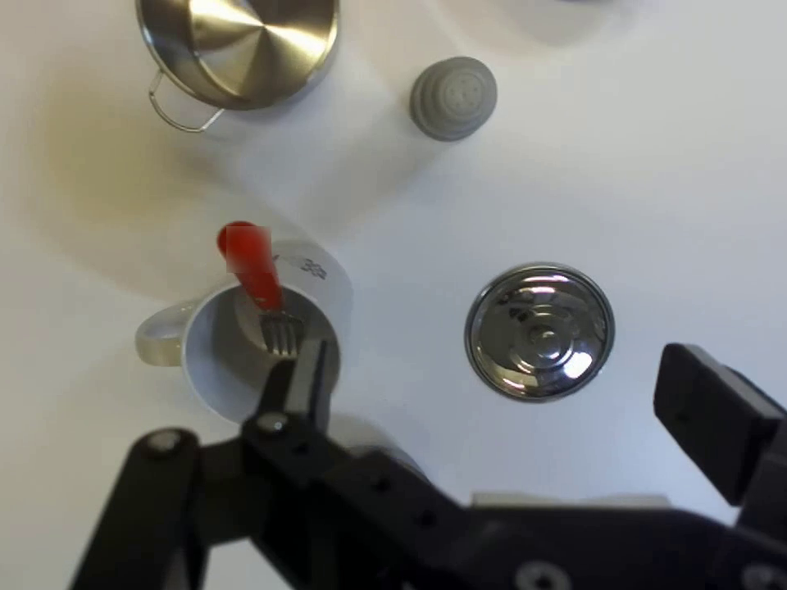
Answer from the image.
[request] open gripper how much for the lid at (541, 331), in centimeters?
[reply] 9.7
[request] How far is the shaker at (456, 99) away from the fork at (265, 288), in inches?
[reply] 5.1
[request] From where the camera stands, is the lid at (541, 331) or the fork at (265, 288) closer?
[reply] fork
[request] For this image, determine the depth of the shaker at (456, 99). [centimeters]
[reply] 28.7
